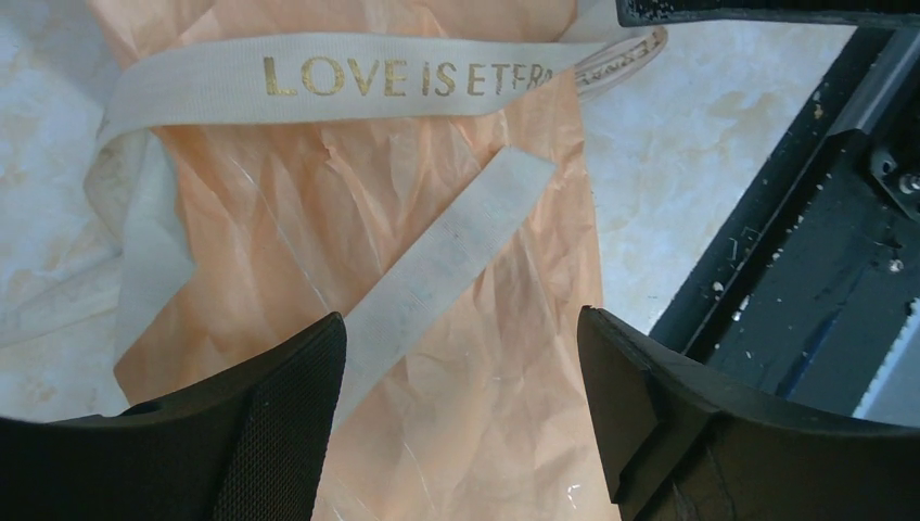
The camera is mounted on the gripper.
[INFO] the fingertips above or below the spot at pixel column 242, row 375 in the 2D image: Above.
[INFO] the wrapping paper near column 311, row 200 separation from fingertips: 6.6 centimetres.
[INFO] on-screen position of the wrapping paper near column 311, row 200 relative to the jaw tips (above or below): Above.
